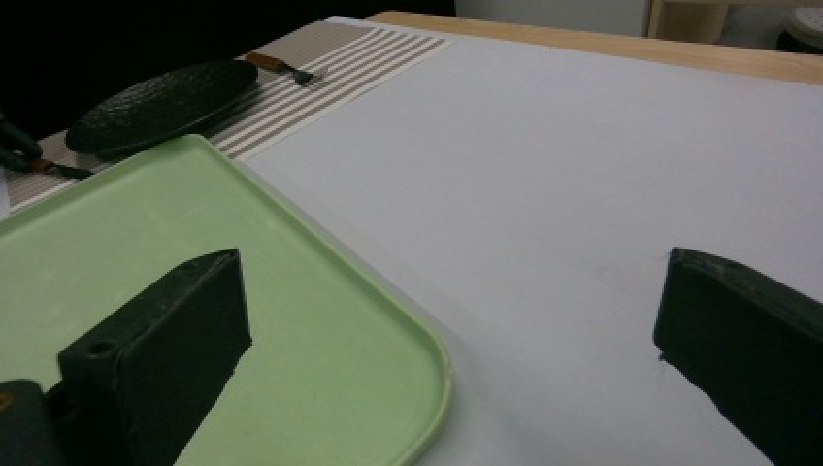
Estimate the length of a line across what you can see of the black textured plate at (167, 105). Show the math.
True span ≈ 20.2 cm
Edge pixels: (66, 143), (256, 75)
Span in pixels = sqrt((256 - 66)^2 + (143 - 75)^2) = 202 px
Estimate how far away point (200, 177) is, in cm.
34.8
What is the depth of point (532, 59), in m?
0.402
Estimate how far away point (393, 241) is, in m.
0.248
